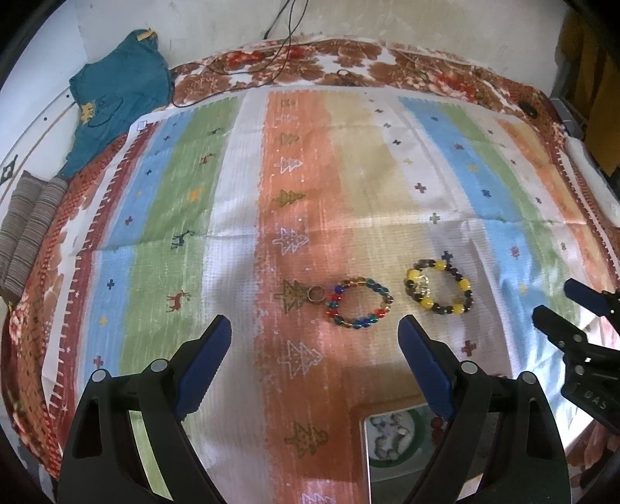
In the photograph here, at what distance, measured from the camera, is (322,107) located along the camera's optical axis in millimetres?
421

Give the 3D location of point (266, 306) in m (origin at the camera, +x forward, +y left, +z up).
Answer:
(0.241, 0.049, -0.052)

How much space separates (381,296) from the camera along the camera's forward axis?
0.25 metres

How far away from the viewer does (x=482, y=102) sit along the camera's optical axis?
0.51m

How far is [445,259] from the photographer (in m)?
0.26

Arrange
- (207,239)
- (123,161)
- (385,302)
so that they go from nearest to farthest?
(385,302), (207,239), (123,161)

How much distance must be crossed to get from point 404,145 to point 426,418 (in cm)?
40.4

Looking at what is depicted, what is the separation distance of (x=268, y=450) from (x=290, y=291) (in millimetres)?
168

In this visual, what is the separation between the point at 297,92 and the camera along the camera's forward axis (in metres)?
0.46

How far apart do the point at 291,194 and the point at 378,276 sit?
15.7cm

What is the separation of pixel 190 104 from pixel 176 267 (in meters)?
0.48

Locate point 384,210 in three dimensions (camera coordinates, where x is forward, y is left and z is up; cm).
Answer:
(29.6, -9.1, 5.9)

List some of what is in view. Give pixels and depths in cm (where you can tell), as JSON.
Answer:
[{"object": "floral bedspread", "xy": [349, 68], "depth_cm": 52.4}, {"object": "teal garment", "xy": [116, 97]}, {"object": "green bangle", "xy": [393, 436]}, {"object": "small ring", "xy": [316, 294]}, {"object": "folded striped cloth", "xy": [27, 229]}, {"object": "multicoloured bead bracelet", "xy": [359, 304]}]

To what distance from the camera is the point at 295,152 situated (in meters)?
0.35

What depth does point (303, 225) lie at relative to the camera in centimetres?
29.0

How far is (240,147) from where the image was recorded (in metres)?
0.36

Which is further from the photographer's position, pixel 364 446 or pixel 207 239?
pixel 207 239

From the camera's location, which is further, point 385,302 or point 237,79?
point 237,79
